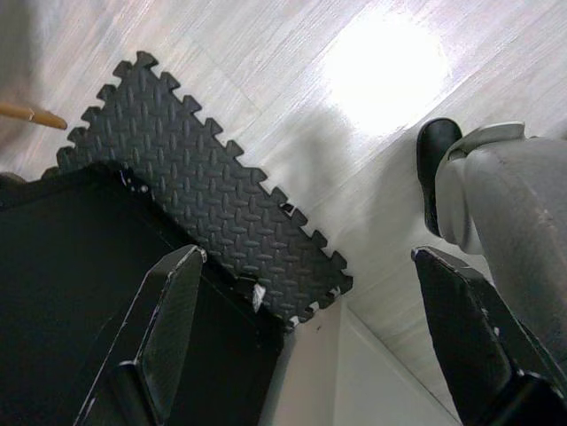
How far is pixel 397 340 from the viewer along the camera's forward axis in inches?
25.99

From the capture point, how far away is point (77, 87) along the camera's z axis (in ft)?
2.116

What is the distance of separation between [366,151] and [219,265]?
1.078 feet

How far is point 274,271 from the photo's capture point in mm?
653

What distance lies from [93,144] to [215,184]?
0.234m

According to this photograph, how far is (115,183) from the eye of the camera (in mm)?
621

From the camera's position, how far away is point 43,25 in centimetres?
63.4

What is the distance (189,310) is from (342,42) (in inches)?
21.87

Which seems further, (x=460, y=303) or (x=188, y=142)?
(x=188, y=142)

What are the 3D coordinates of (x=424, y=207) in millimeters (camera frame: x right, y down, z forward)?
(226, -8, 587)

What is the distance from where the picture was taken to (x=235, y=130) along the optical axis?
61.1cm

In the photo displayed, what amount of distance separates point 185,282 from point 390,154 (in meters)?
0.545

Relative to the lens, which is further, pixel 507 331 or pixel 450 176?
pixel 450 176

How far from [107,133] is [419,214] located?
21.70 inches

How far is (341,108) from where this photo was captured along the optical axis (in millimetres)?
583

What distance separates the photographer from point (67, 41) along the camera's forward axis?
62.6 cm

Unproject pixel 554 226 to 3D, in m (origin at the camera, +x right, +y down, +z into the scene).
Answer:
(0.096, 0.005, 0.129)

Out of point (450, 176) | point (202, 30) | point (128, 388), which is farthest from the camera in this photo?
point (202, 30)

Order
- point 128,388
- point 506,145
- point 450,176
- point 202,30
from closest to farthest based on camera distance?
point 128,388, point 506,145, point 450,176, point 202,30

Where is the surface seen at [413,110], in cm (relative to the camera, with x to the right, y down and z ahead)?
(20.0, -16.0, 56.7)

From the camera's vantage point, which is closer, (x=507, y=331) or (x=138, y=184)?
(x=507, y=331)

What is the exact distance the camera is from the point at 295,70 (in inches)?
22.75

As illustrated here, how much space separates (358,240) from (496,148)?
16.43 inches
